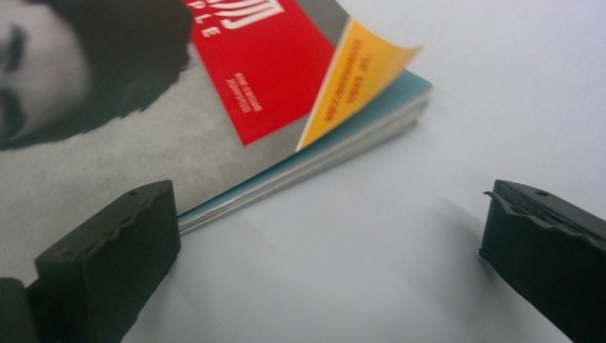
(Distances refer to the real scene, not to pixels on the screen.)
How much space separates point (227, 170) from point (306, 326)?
57mm

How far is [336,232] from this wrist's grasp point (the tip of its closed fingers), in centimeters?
1.8

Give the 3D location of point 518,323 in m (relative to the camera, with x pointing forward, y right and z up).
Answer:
(0.081, 0.057, -0.040)

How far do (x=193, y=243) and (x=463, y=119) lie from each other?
107 millimetres

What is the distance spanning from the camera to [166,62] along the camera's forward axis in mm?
135

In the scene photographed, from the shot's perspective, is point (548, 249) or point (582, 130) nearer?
point (548, 249)

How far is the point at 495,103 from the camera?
12.2cm

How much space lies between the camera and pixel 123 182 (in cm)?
9.8

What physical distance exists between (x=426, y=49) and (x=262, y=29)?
73 millimetres

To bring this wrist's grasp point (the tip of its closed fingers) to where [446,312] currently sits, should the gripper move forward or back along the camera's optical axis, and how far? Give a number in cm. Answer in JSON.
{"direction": "back", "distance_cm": 2.1}

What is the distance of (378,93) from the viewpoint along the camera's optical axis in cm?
12.3

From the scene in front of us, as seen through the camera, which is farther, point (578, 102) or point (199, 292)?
point (578, 102)

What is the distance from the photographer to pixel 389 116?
11.7 centimetres

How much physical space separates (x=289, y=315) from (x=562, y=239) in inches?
2.73

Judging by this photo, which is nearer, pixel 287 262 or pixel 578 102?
pixel 287 262

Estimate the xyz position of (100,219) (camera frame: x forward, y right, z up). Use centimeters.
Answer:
(6.7, -4.4, -1.1)

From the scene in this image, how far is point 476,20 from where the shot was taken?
14.2 cm

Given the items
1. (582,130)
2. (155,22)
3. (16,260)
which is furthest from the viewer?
(155,22)

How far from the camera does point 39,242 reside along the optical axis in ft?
0.297

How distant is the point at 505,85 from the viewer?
126 millimetres

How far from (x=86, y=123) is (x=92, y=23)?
58 mm

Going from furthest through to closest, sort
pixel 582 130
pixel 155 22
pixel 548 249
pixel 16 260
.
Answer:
pixel 155 22, pixel 582 130, pixel 16 260, pixel 548 249

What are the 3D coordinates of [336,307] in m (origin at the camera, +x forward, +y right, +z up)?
(0.092, 0.010, -0.041)

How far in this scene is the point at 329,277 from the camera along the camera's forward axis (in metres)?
0.095

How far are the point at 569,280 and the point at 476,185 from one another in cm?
5.2

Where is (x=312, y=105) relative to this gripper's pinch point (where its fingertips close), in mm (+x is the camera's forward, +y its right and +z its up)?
(8, -5, 32)

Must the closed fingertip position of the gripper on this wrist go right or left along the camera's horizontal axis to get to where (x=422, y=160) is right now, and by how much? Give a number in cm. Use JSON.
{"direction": "right", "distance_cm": 3.4}
